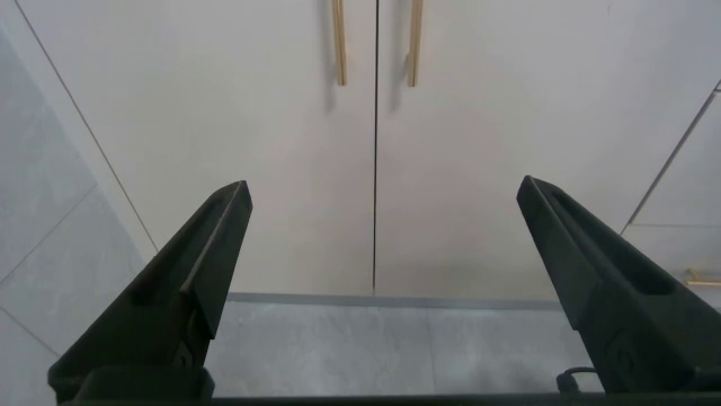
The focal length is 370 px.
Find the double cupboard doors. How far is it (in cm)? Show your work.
Position in the image: (473, 169)
Edges: (103, 149), (671, 149)
Size in pixels = 671 − 103 = 568 px
Physical size ≈ 81.1 cm
Depth = focal length × physical size / size in pixels = 370 × 81.1 / 568 = 52.8 cm
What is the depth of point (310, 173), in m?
0.55
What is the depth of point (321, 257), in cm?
67.5
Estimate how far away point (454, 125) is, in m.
0.49
